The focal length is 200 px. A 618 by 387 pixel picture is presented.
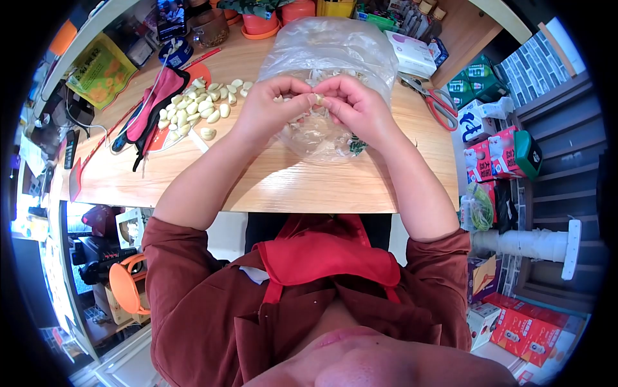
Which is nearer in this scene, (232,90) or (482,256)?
(232,90)

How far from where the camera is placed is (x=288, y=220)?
1.835 feet

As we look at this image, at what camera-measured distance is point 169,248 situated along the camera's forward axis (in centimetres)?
20.6

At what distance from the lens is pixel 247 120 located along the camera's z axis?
0.698ft

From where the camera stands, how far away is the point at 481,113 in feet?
2.807

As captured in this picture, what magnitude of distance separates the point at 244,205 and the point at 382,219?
414 millimetres

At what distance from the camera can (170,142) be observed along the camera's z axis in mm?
303

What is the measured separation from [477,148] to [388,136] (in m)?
1.322

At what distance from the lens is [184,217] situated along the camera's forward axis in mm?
233

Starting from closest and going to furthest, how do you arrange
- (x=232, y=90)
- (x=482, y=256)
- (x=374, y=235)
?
(x=232, y=90) → (x=374, y=235) → (x=482, y=256)

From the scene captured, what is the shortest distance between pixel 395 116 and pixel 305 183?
21.6 centimetres

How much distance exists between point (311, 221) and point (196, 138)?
1.230ft

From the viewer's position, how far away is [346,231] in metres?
0.524

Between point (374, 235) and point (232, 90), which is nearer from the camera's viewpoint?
point (232, 90)

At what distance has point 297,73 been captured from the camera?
1.017ft

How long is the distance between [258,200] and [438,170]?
0.334 meters

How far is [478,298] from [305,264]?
4.590 ft

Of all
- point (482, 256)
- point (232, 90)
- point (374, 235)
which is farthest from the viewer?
point (482, 256)

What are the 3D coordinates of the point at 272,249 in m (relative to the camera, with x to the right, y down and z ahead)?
(-0.059, 0.081, 0.294)

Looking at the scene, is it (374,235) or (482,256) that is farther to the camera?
(482,256)

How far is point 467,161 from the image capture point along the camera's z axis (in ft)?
3.575

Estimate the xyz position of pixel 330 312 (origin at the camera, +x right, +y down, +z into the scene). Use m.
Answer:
(0.023, 0.136, 0.205)

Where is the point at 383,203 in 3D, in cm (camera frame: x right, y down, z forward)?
(12.1, 1.0, 31.4)
